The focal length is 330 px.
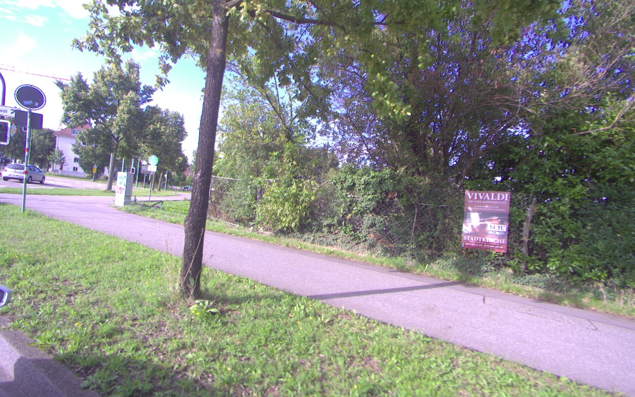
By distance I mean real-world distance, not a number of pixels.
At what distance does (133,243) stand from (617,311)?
8829mm

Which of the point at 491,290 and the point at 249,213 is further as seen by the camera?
the point at 249,213

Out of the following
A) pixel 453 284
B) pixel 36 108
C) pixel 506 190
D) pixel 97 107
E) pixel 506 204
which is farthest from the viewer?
pixel 97 107

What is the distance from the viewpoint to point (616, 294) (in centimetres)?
555

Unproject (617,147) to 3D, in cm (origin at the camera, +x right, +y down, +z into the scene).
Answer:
(557, -108, 608)

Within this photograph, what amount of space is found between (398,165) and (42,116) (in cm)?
1024

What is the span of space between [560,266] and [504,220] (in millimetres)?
1203

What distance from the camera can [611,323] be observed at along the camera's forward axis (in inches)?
191

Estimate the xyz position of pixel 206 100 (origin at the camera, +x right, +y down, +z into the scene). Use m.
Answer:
(-1.26, -1.15, 3.66)

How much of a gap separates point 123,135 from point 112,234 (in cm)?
2330

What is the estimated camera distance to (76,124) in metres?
22.8

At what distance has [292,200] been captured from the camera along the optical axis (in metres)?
8.73

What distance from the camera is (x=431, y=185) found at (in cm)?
796

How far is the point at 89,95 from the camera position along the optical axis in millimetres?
22984

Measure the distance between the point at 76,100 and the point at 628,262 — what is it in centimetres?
2886

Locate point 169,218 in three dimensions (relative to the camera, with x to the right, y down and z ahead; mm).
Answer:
(-5447, 386, 11864)

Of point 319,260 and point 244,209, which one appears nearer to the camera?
point 319,260

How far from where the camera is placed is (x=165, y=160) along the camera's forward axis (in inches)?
1330

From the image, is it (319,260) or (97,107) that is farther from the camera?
(97,107)

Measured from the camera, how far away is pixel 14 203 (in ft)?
39.4

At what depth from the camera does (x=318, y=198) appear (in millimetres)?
9276

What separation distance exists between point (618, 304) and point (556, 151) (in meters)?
2.77

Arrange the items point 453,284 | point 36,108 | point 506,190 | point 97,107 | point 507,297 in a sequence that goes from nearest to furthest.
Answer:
point 507,297 → point 453,284 → point 506,190 → point 36,108 → point 97,107
